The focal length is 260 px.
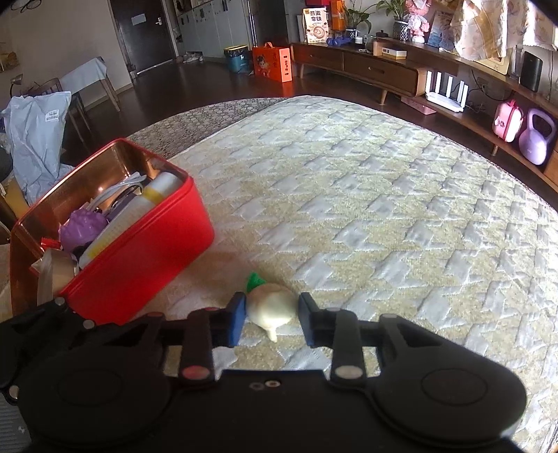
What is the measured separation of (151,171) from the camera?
24.5 cm

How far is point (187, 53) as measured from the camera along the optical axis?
11.928ft

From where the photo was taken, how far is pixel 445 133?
1.182m

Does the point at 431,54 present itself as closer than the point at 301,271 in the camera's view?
No

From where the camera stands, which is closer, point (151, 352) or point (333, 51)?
point (151, 352)

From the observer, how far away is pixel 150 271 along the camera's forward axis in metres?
0.174

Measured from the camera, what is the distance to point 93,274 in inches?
5.33

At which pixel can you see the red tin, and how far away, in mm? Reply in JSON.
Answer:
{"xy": [140, 258], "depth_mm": 162}

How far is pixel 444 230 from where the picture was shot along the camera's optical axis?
0.193m

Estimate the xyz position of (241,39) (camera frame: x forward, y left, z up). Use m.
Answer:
(2.218, 0.349, 2.175)

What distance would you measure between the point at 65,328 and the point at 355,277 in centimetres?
18.9

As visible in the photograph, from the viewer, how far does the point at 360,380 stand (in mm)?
53

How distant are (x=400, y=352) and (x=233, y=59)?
291.2 cm

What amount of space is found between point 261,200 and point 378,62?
5.139ft

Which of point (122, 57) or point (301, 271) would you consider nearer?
point (301, 271)

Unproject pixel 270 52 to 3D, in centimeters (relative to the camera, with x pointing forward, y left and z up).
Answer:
(177.7, 2.5, 156.0)

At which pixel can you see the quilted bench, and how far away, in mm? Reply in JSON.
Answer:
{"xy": [383, 208], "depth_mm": 217}

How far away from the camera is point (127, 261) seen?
6.09 inches

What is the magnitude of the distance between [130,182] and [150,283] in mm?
135

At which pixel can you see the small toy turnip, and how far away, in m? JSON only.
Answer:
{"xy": [271, 308], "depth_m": 0.134}
